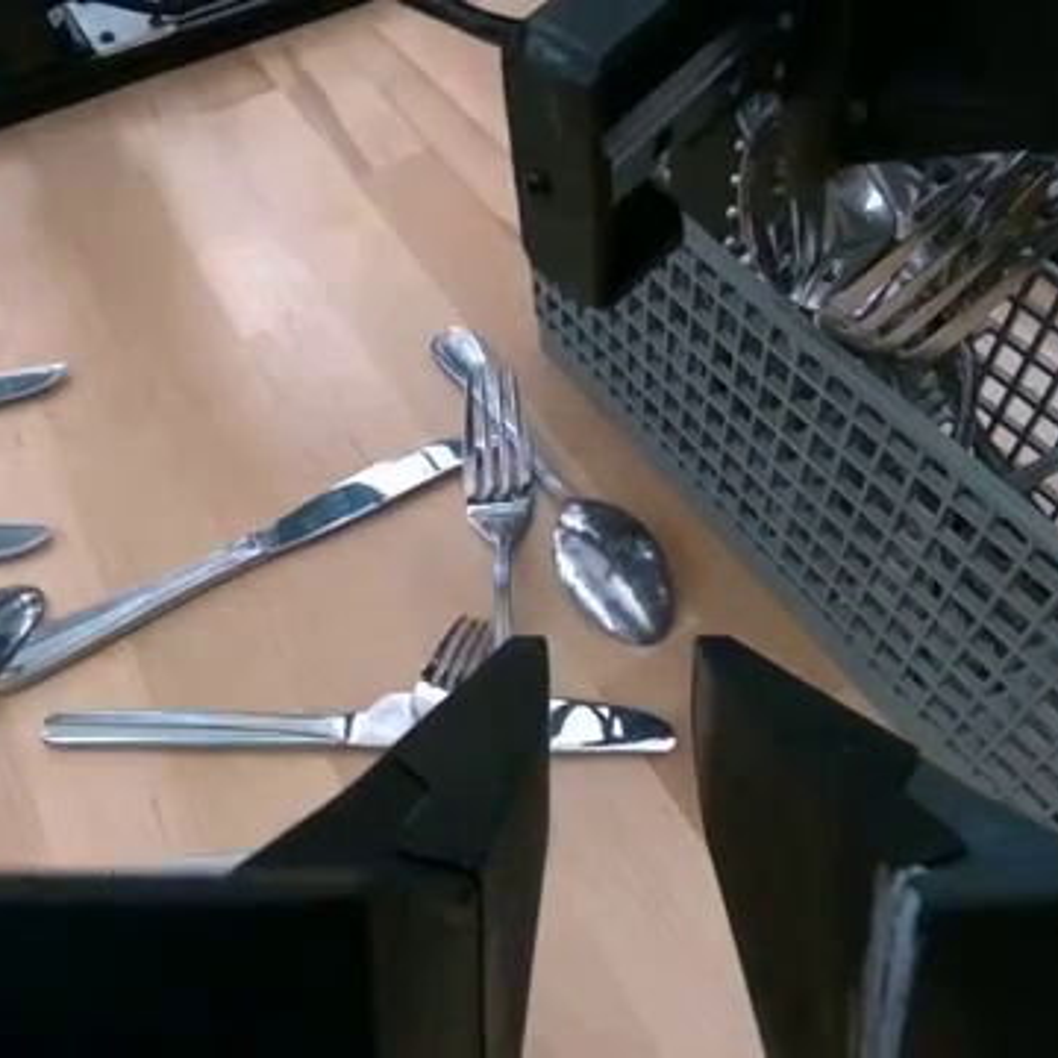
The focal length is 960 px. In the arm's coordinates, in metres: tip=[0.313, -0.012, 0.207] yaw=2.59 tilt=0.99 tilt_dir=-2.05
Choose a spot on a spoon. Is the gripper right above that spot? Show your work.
Spoon: at (606, 553)
Spot straight below the gripper: (650, 1008)
Offset right in the picture ~ -0.006 m
Offset up in the picture ~ 0.153 m
Picture right, in the arm's axes = (cos(yaw), sin(yaw)) = (cos(2.59), sin(2.59)) = (-0.852, 0.524)
Picture up, in the arm's axes = (-sin(yaw), cos(yaw)) = (-0.524, -0.852)
Move = offset right * picture right + offset up * picture up = -0.006 * (-0.852, 0.524) + 0.153 * (-0.524, -0.852) = (-0.075, -0.134) m
New position = tip + move = (0.313, -0.012) + (-0.075, -0.134) = (0.238, -0.146) m
Distance to move = sqrt((-0.075)**2 + (-0.134)**2) = 0.154 m
Lined up (within 0.02 m)? 0.154 >= 0.02, so no
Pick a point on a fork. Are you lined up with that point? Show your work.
Fork: at (501, 483)
Spot straight below the gripper: (650, 1008)
Offset right in the picture ~ -0.048 m
Offset up in the picture ~ 0.192 m
Picture right, in the arm's axes = (cos(yaw), sin(yaw)) = (cos(2.59), sin(2.59)) = (-0.852, 0.524)
Picture up, in the arm's axes = (-sin(yaw), cos(yaw)) = (-0.524, -0.852)
Move = offset right * picture right + offset up * picture up = -0.048 * (-0.852, 0.524) + 0.192 * (-0.524, -0.852) = (-0.060, -0.189) m
New position = tip + move = (0.313, -0.012) + (-0.060, -0.189) = (0.253, -0.201) m
Distance to move = sqrt((-0.060)**2 + (-0.189)**2) = 0.198 m
Lined up (within 0.02 m)? 0.198 >= 0.02, so no
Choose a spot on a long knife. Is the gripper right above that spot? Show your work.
Long knife: at (72, 636)
Spot straight below the gripper: (650, 1008)
Offset right in the picture ~ -0.210 m
Offset up in the picture ~ 0.127 m
Picture right, in the arm's axes = (cos(yaw), sin(yaw)) = (cos(2.59), sin(2.59)) = (-0.852, 0.524)
Picture up, in the arm's axes = (-sin(yaw), cos(yaw)) = (-0.524, -0.852)
Move = offset right * picture right + offset up * picture up = -0.210 * (-0.852, 0.524) + 0.127 * (-0.524, -0.852) = (0.112, -0.218) m
New position = tip + move = (0.313, -0.012) + (0.112, -0.218) = (0.425, -0.230) m
Distance to move = sqrt(0.112**2 + (-0.218)**2) = 0.245 m
Lined up (within 0.02 m)? 0.245 >= 0.02, so no
